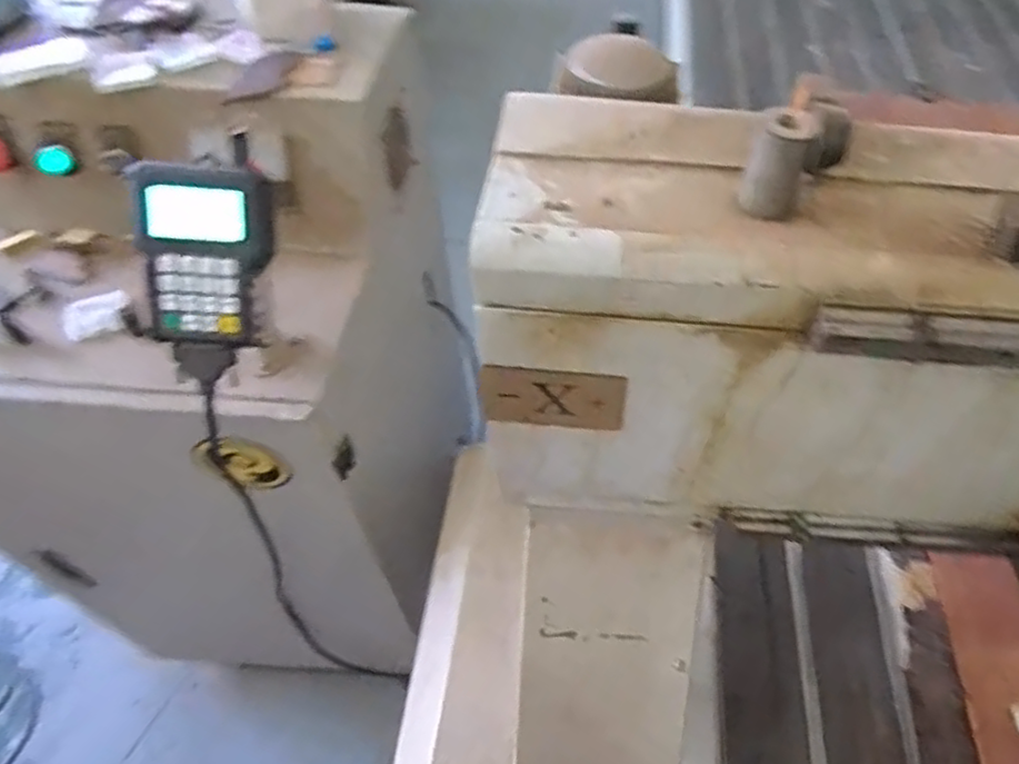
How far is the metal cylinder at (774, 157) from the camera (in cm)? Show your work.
Endpoints: (795, 109), (758, 218)
Real span ≈ 5.6 cm
Apparent span = √((795 - 758)² + (218 - 109)²) = 115 px
Focal length ≈ 690 px
Distance from the camera = focal length · real span / apparent span = 690 · 5.6 / 115 = 33.6 cm
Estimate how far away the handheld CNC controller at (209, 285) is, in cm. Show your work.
Endpoints: (186, 163), (215, 380)
Real span ≈ 18.5 cm
Apparent span = √((215 - 186)² + (380 - 163)²) = 219 px
Distance from the camera = focal length · real span / apparent span = 690 · 18.5 / 219 = 58.3 cm
